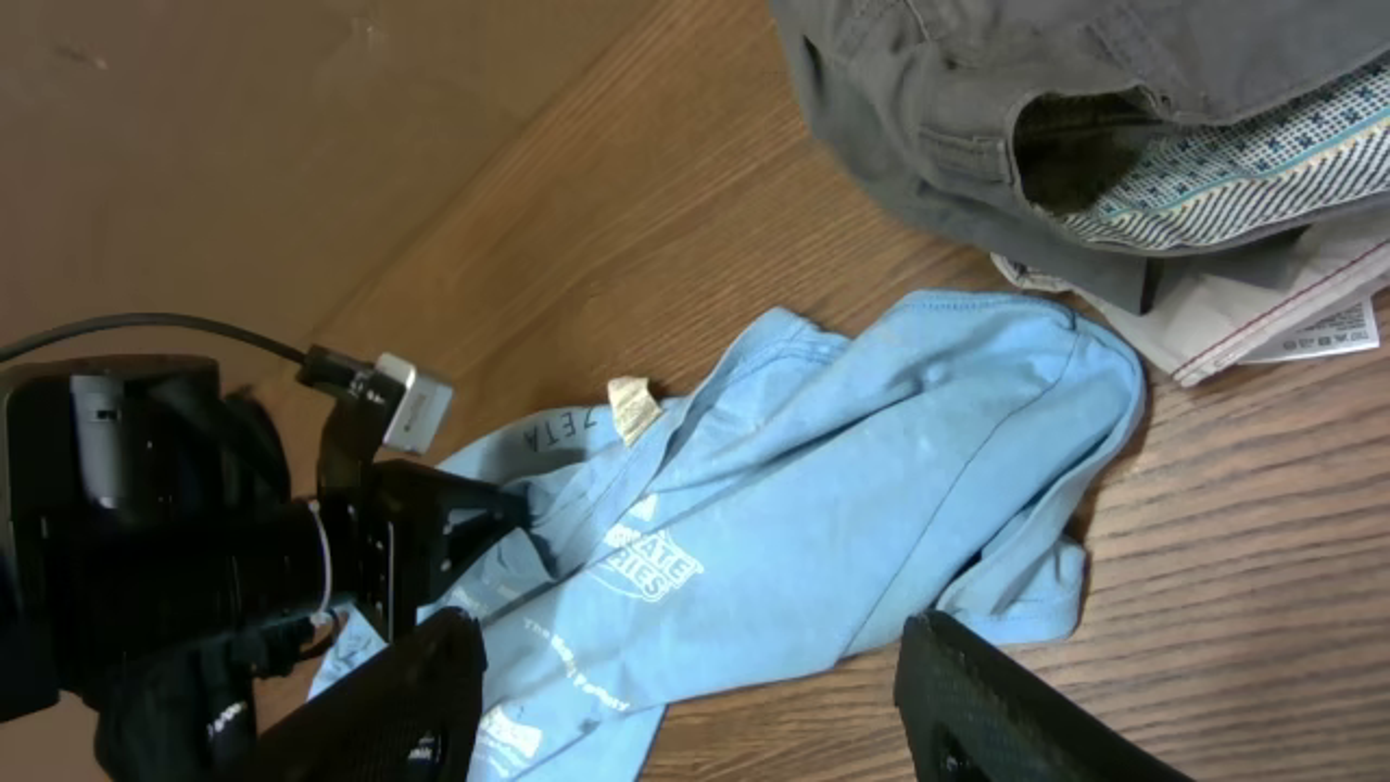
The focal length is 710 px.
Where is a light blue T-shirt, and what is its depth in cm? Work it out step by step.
Position in the image: (841, 492)
Edges: (730, 348), (834, 663)
Size in the image = sqrt((834 - 730)**2 + (663 - 348)**2) = 332 px
True size ~ 15.5 cm
Distance from the camera = focal length * true size / size in the image = 710 * 15.5 / 332 = 33.1 cm
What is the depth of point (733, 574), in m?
0.33
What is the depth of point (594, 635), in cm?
38.4
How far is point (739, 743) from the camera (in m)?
0.33
